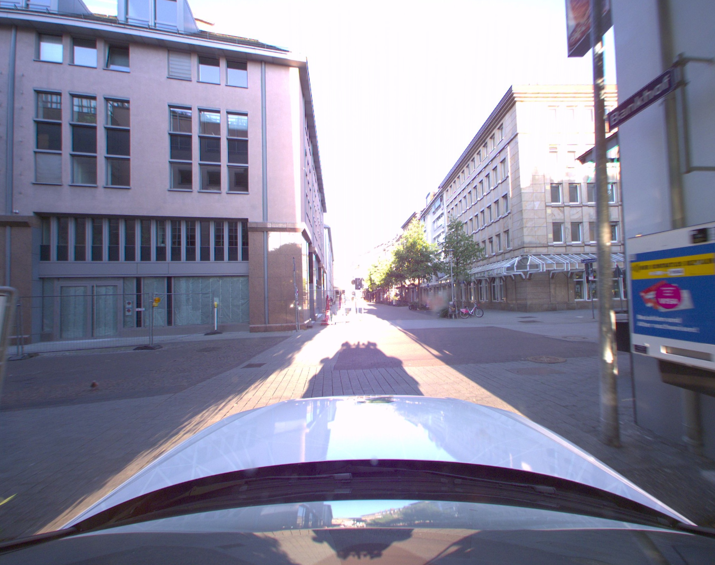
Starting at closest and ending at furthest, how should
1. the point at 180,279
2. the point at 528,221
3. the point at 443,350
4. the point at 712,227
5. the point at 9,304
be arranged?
the point at 712,227, the point at 9,304, the point at 443,350, the point at 180,279, the point at 528,221

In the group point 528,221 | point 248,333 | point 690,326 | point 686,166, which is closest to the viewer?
point 690,326

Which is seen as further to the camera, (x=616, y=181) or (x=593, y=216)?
(x=616, y=181)

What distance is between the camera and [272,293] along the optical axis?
47.5 feet

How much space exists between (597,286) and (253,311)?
1387cm

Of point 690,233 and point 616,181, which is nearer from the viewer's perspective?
point 690,233

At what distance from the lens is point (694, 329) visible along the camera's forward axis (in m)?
1.99

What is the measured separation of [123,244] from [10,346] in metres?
13.7

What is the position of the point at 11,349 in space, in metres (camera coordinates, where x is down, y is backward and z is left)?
(0.62, -2.74, 3.22)

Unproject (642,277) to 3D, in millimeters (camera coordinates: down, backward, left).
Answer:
(-44, -2358, -2447)

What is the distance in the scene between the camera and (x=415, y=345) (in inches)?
350

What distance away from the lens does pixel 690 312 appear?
79.1 inches

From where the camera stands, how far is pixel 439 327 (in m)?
14.1

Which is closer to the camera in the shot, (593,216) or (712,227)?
(712,227)

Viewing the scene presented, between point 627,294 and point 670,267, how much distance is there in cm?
41

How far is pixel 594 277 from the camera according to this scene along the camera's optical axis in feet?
8.91

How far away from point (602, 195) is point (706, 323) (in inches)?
53.4

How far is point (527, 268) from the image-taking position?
20.8 meters

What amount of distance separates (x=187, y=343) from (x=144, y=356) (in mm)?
2073

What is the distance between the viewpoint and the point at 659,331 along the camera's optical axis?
224 cm

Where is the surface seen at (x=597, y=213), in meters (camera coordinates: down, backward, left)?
(-0.66, -2.70, -2.34)

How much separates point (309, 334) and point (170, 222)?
8962mm

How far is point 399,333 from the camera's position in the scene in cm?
1233
